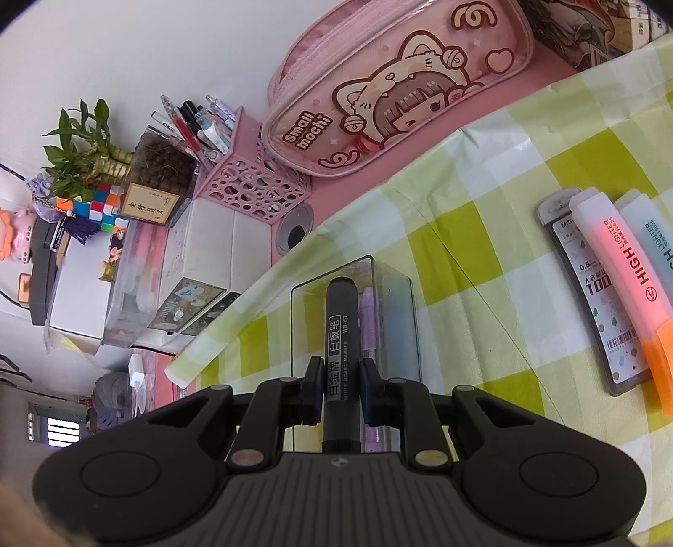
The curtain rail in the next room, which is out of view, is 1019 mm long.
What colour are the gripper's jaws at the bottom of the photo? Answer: Black
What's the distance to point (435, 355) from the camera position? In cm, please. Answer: 18.4
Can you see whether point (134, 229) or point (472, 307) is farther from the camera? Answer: point (134, 229)
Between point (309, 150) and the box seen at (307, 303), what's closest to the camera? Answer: point (309, 150)
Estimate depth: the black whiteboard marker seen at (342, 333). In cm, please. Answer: 14.4
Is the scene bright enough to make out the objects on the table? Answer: Yes, it is bright enough
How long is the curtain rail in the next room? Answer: The curtain rail in the next room is 1019 mm long.
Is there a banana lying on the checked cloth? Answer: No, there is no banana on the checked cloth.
